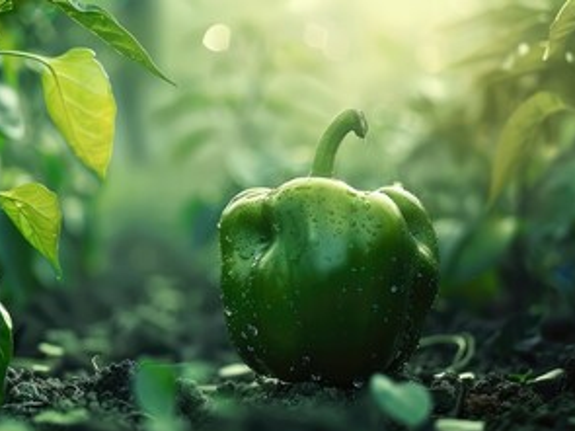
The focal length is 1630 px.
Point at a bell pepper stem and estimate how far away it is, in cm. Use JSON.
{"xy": [336, 139], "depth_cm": 70.9}
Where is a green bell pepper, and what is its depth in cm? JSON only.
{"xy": [326, 274], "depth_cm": 65.8}
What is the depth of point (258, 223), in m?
0.689
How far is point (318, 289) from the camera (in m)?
0.659
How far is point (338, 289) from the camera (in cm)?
65.7
